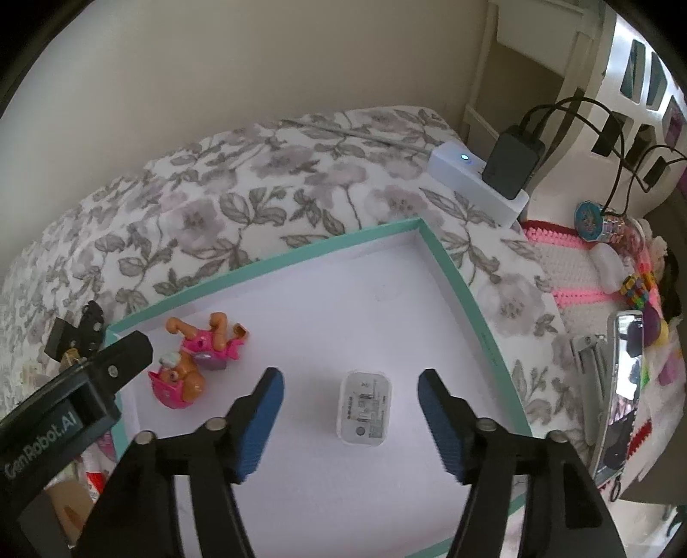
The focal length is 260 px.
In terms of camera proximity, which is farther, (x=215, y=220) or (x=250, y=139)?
(x=250, y=139)

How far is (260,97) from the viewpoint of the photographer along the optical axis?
12.14 inches

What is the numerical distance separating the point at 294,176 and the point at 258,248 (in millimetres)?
99

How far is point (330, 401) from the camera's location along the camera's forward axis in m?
0.168

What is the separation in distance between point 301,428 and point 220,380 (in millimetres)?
69

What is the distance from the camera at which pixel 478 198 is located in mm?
236

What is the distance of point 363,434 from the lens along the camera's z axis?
0.402 ft

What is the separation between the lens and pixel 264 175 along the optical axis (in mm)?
262

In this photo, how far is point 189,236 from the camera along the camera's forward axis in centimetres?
23.0

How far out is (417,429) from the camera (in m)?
0.159

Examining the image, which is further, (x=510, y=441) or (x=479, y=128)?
(x=479, y=128)

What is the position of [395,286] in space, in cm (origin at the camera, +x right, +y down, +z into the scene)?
(3.7, -1.2, 20.2)

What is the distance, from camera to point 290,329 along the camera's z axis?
0.189 m

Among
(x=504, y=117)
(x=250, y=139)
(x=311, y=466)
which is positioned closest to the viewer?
(x=311, y=466)

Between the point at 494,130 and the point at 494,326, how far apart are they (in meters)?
0.342

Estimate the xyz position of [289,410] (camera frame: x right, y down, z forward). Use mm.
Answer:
(-40, 73, 165)

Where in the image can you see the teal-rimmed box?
(454,275)

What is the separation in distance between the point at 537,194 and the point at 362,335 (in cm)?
25.2
